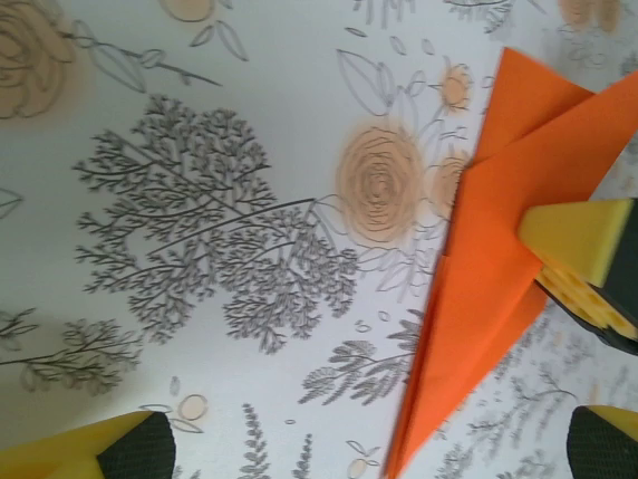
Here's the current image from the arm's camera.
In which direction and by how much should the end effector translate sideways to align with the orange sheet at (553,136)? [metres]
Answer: Compared with the fingertips, the orange sheet at (553,136) sits off to the side by 0.084 m to the right.
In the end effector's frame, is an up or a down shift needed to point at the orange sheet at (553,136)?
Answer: In the gripper's own frame, pointing straight at the orange sheet at (553,136) requires the gripper to move up.
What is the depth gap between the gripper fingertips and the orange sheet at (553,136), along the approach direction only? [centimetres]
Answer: The remaining forward travel before the fingers are even with the orange sheet at (553,136) is 13.1 cm.
